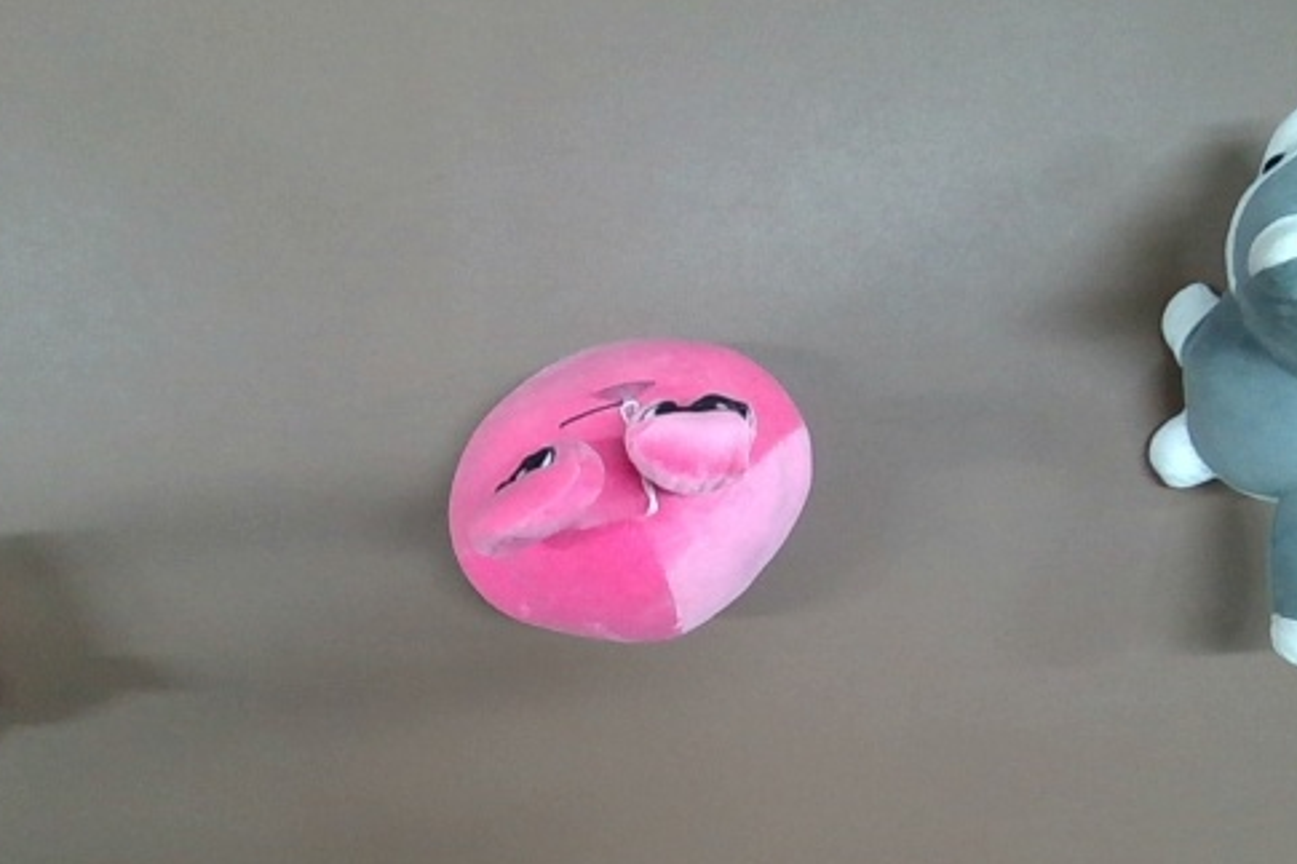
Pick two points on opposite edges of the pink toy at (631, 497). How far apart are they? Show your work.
True span ≈ 14.5 cm
Endpoints: (631, 343), (631, 640)
Span in pixels = 640 − 343 = 297 px
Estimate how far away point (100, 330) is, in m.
0.59
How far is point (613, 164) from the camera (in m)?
0.57
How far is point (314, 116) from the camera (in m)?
0.57
